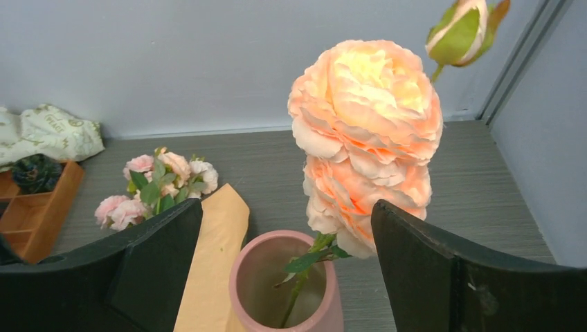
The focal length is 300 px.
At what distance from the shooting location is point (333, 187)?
0.523ft

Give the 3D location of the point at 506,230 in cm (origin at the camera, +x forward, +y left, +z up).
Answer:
(52.2, -38.1, -10.7)

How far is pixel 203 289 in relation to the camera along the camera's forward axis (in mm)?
511

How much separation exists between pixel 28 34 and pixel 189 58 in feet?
0.981

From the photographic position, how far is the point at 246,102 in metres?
0.684

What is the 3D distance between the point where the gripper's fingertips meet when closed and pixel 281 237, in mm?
124

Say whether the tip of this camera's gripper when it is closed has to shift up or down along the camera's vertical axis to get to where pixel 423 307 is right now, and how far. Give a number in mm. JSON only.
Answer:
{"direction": "down", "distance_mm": 24}

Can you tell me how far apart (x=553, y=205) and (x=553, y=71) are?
0.757 ft

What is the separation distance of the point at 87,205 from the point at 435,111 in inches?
28.36

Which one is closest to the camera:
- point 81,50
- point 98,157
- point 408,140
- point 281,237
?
point 408,140

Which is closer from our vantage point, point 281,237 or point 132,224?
point 281,237

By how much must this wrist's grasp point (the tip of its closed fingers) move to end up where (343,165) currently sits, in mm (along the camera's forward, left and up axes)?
(5, -31, 20)

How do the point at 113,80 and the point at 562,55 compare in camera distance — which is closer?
the point at 562,55

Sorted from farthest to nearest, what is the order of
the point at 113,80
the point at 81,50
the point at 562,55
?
the point at 113,80, the point at 81,50, the point at 562,55

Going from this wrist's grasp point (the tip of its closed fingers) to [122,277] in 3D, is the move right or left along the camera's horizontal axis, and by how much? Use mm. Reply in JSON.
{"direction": "left", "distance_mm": 42}

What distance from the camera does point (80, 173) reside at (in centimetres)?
68.5

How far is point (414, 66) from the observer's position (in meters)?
0.147

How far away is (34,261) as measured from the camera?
54.9 centimetres

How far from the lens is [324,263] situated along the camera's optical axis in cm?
24.3

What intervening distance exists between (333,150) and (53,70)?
0.734 m

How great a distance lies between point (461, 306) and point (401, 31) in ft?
1.913

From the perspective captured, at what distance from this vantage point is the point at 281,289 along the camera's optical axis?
310 millimetres

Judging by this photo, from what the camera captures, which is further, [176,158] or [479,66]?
[479,66]

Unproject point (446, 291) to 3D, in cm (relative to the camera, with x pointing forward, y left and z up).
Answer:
(7.9, -4.1, -3.2)

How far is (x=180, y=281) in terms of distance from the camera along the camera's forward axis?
4.79 inches

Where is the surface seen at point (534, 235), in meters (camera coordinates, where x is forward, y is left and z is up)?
(0.512, -0.422, -0.114)

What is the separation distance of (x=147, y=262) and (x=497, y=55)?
2.345 ft
